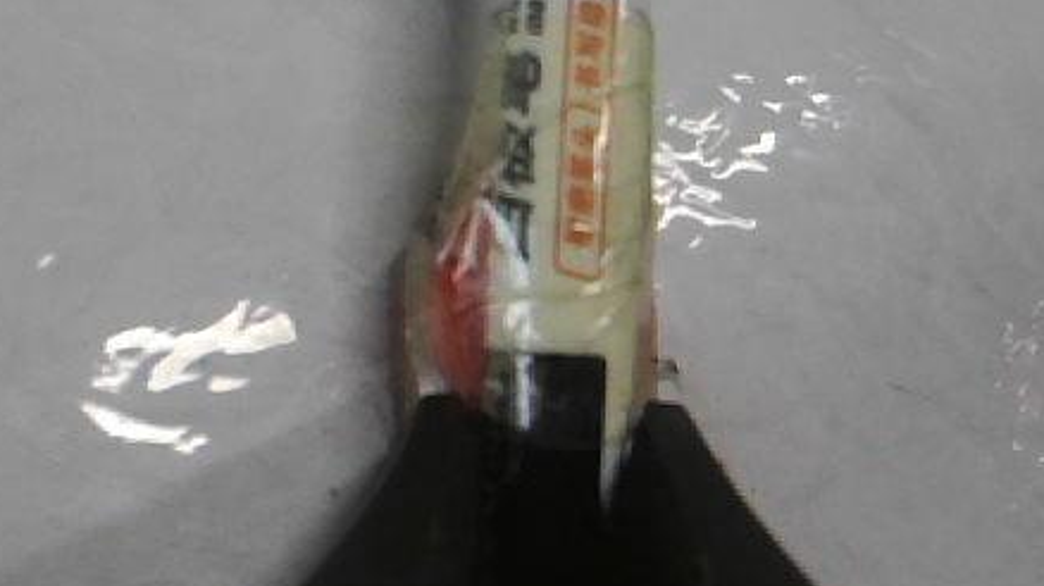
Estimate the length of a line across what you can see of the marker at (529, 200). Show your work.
True size ~ 2.1 cm
Endpoints: (441, 198), (651, 203)
Size in the image = sqrt((651 - 441)**2 + (203 - 198)**2) = 210 px
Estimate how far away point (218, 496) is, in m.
0.110
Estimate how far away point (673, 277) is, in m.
0.151
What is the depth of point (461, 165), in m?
0.117
